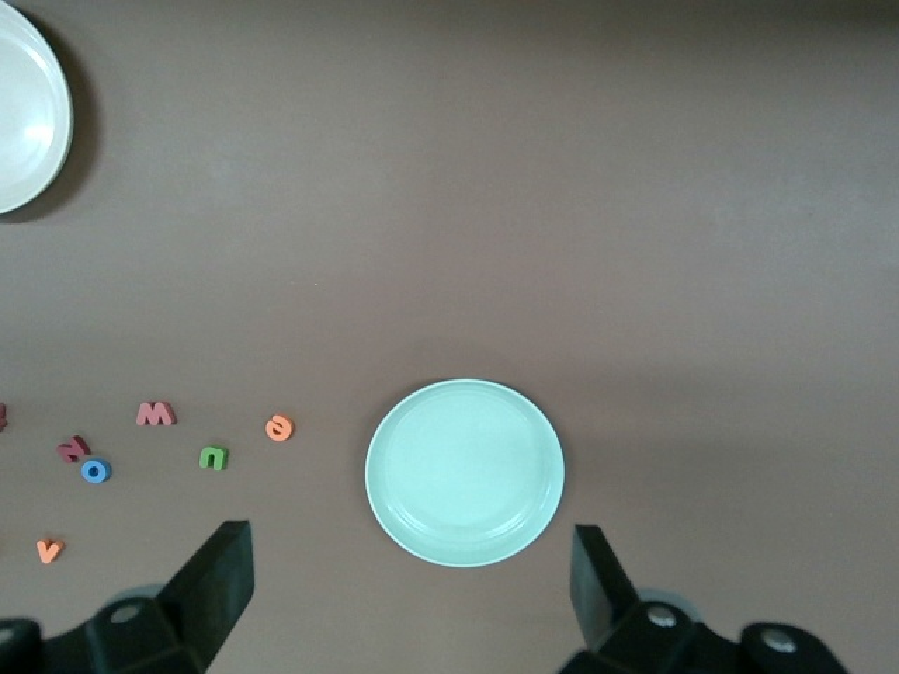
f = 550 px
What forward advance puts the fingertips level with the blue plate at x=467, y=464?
38.6 cm
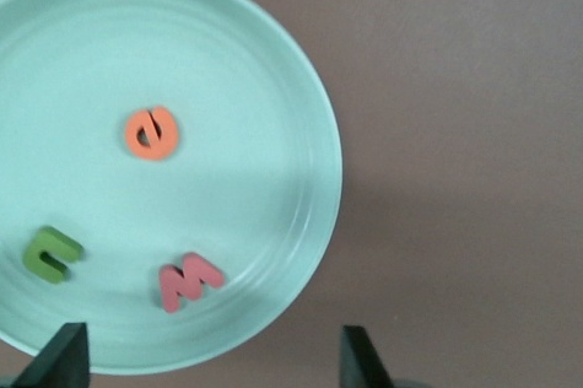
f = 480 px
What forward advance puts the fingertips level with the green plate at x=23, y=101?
6.9 cm
